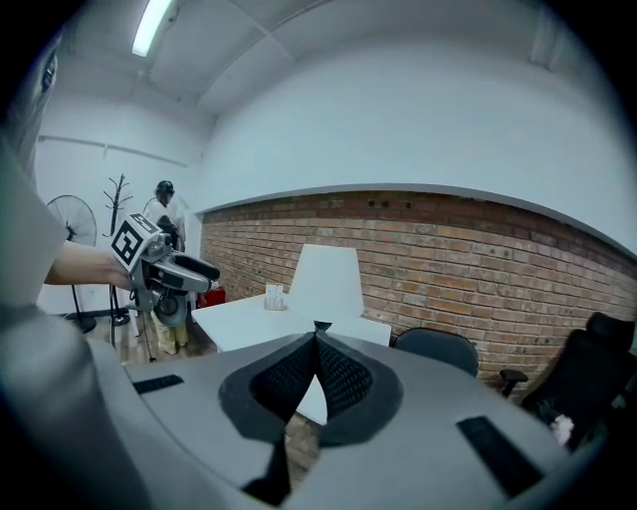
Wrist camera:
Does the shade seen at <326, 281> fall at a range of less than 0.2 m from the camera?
no

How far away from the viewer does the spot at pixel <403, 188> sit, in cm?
60.6 cm

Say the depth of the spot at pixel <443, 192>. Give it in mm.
535 mm

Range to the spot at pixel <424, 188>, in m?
0.555 m

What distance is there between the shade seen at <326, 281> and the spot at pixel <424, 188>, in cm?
61.1 cm

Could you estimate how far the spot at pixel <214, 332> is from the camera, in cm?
46.3 cm

